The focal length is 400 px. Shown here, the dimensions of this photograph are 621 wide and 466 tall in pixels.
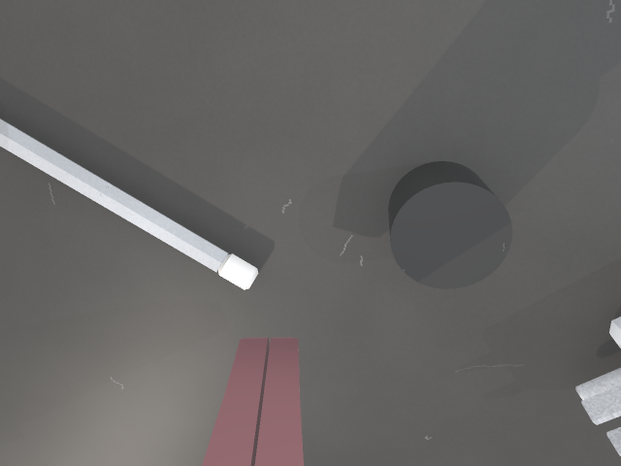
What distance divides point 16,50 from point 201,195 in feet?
0.197

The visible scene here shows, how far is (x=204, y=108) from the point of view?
0.336 feet

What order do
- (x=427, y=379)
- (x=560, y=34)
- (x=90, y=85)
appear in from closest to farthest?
(x=560, y=34)
(x=90, y=85)
(x=427, y=379)

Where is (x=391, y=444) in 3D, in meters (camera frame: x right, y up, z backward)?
(0.028, -0.074, -0.138)

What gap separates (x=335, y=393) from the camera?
0.438ft

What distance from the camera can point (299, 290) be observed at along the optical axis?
0.393 ft

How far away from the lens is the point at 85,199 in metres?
0.119

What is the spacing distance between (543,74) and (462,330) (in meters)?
0.070

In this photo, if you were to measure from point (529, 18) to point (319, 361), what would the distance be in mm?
107

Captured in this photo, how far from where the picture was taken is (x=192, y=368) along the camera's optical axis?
0.456 feet

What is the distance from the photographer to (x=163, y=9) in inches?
3.73

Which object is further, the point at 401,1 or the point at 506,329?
the point at 506,329

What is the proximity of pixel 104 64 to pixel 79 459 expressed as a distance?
163mm

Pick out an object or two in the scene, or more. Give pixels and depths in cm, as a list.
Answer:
- pencil [126,206]: 11.0 cm
- cap [447,226]: 8.5 cm

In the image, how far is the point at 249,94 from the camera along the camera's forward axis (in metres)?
0.099

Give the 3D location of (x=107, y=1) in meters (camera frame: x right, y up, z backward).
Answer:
(-0.049, 0.056, -0.096)

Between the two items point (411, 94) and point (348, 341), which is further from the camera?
point (348, 341)

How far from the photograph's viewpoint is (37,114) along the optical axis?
11.0cm
